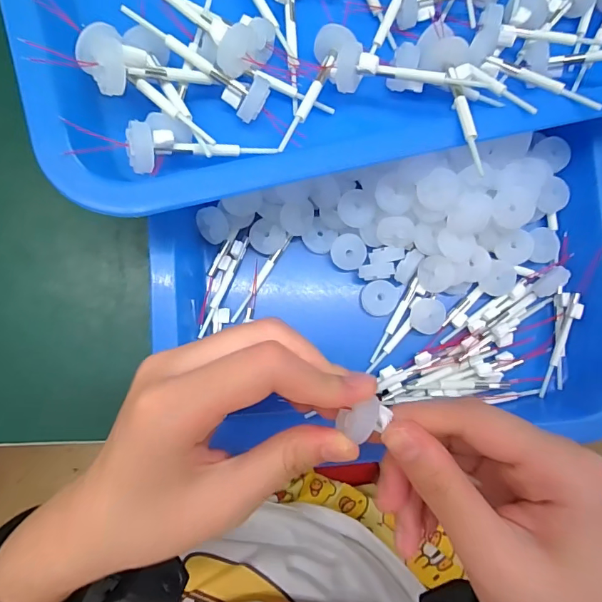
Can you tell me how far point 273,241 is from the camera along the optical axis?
0.25 m

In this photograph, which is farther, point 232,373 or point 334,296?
point 334,296

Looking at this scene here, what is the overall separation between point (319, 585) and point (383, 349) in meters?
0.25

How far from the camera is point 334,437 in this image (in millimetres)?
159

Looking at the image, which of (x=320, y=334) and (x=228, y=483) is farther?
(x=320, y=334)

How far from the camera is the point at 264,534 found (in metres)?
0.40

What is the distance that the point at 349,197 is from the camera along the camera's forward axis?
0.23 meters

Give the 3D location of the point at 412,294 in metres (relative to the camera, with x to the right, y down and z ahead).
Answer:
(0.067, -0.003, 0.257)

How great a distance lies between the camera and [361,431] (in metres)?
0.16

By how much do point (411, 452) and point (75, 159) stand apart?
174mm

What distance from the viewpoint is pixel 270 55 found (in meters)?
0.21

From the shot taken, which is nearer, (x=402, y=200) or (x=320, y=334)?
(x=402, y=200)

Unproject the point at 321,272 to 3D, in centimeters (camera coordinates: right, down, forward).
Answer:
(1.2, -1.7, 25.7)

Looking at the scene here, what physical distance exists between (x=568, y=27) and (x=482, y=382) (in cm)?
20.4

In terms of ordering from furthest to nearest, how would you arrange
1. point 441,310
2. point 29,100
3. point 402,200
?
point 441,310 → point 402,200 → point 29,100

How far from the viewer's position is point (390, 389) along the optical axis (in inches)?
9.78

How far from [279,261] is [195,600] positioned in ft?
0.96

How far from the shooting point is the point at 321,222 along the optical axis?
0.828 feet

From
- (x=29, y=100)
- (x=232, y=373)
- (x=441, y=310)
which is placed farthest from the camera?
(x=441, y=310)

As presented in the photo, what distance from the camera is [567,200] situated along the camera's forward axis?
0.26 meters

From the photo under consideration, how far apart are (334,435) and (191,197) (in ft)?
0.37

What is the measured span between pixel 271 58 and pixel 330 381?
0.528ft

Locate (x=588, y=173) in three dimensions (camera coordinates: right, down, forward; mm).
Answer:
(165, -73, 245)
